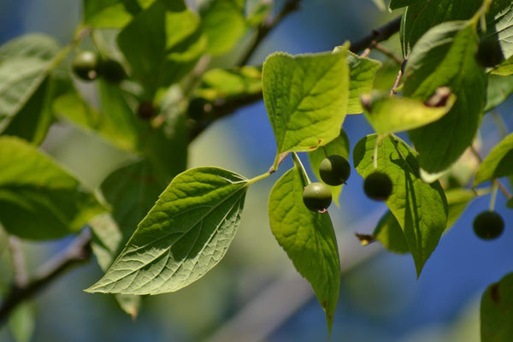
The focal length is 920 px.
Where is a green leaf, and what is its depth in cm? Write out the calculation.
Position in the image: (306, 239)
Opposite edges: (280, 178), (330, 330)
Span in pixels = sqrt((330 - 280)^2 + (330 - 178)^2) = 160 px
Actual span ≈ 3.8 cm
Distance from the camera = focal length * actual span / span in pixels = 920 * 3.8 / 160 = 21.9 cm
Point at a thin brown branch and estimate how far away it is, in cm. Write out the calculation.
Position in the image: (494, 180)
Opposite edges: (470, 145), (510, 197)
Span in pixels = sqrt((510 - 470)^2 + (197 - 145)^2) = 66 px
Actual span ≈ 1.8 cm
Distance from the camera = focal length * actual span / span in pixels = 920 * 1.8 / 66 = 25.1 cm
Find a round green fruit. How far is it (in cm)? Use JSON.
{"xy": [488, 225], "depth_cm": 25.6}
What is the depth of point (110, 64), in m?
0.289
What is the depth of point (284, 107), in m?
0.205
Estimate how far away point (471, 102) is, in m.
0.193
